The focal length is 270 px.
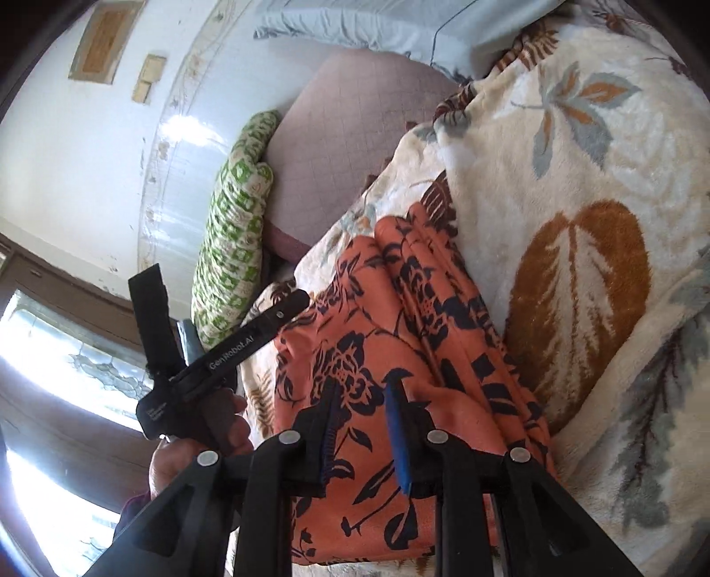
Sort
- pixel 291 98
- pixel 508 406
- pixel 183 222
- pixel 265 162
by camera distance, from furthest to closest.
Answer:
1. pixel 183 222
2. pixel 291 98
3. pixel 265 162
4. pixel 508 406

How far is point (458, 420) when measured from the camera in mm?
108

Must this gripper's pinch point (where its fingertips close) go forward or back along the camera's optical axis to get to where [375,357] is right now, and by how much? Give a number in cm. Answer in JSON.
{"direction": "forward", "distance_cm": 2.9}

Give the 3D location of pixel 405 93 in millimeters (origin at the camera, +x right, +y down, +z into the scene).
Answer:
(72, -344, 322)

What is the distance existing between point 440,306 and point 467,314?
17mm

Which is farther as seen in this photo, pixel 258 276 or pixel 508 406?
pixel 258 276

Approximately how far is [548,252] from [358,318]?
13.8cm

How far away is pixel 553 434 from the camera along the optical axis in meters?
0.110

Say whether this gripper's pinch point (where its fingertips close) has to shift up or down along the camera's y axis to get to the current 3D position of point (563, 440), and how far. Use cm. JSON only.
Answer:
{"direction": "down", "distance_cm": 2.5}

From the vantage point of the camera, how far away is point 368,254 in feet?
0.694

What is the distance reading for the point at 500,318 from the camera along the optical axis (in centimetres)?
16.8

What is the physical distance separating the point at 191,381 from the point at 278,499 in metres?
0.121

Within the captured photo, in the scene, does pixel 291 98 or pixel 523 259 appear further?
pixel 291 98

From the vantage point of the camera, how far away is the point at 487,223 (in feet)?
0.647

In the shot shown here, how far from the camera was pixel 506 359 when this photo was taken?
0.416ft

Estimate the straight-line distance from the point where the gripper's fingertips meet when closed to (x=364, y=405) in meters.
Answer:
0.035

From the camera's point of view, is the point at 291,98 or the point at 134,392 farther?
the point at 134,392

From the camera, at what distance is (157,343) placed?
140 millimetres

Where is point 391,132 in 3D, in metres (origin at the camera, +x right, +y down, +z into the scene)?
(0.051, -0.299, 0.380)

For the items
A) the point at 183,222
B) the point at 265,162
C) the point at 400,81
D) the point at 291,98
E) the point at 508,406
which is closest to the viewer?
the point at 508,406

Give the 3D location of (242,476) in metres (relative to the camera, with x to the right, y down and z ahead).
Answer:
(-0.035, 0.048, 0.065)

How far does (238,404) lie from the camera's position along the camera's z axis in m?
0.186

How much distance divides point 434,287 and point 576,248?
0.097 meters

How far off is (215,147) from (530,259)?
2.871 feet

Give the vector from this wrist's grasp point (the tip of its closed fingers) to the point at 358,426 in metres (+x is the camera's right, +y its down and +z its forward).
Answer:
(-0.002, 0.033, 0.028)

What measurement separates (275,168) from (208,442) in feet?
1.615

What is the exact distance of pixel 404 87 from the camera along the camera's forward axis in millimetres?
314
